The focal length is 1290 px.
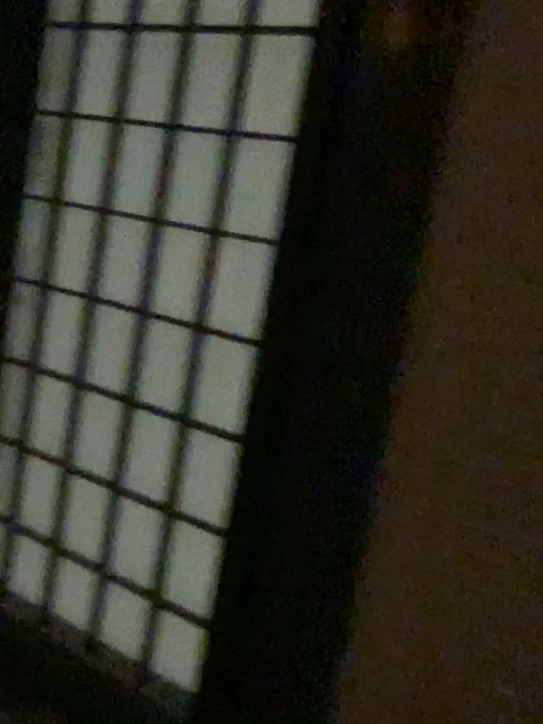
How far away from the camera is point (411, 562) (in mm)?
719

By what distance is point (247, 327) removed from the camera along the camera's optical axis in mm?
1283

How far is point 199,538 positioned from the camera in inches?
53.2

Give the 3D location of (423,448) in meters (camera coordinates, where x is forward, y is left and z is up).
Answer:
(0.73, -0.09, -0.05)

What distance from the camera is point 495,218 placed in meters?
0.70

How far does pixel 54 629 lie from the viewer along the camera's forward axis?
147 centimetres

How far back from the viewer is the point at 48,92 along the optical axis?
60.7 inches

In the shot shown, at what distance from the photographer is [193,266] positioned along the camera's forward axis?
1.39m

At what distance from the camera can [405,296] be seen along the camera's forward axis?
1.09 meters

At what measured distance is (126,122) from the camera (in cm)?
148
